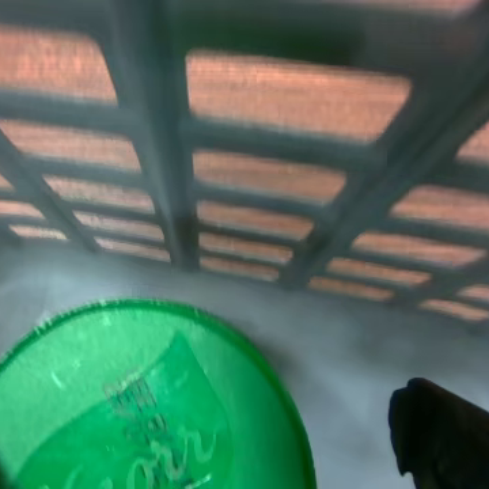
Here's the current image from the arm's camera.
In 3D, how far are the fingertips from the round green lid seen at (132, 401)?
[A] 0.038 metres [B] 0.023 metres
[B]
